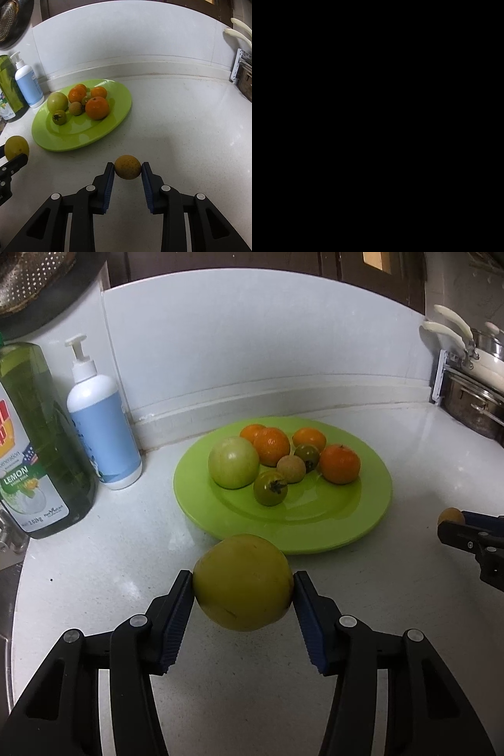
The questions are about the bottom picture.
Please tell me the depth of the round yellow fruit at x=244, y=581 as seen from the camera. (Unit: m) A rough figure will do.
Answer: 0.10
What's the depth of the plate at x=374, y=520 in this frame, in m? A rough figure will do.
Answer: 0.17
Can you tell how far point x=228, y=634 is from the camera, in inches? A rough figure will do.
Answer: 5
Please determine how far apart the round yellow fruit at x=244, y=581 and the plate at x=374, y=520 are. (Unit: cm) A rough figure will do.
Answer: 13
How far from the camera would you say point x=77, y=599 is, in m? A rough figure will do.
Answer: 0.15
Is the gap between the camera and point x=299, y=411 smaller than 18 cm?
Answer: no
